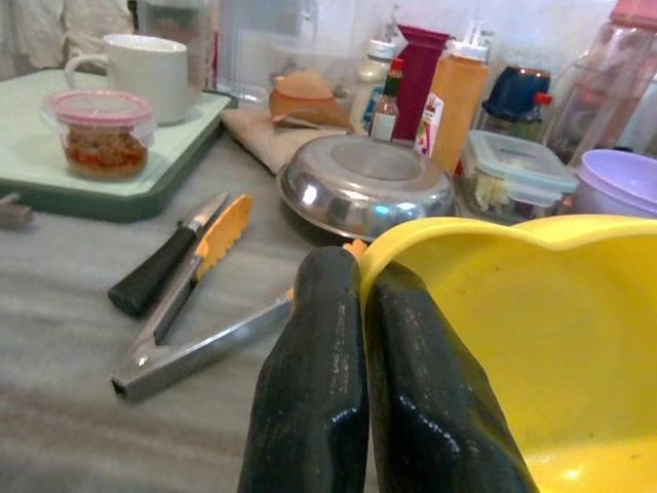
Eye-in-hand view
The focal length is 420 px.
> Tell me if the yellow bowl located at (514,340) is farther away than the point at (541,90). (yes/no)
No
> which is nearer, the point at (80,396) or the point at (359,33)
The point at (80,396)
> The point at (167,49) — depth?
Roughly 439 millimeters
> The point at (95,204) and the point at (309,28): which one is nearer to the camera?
The point at (95,204)
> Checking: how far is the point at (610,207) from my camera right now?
Roughly 398 millimeters
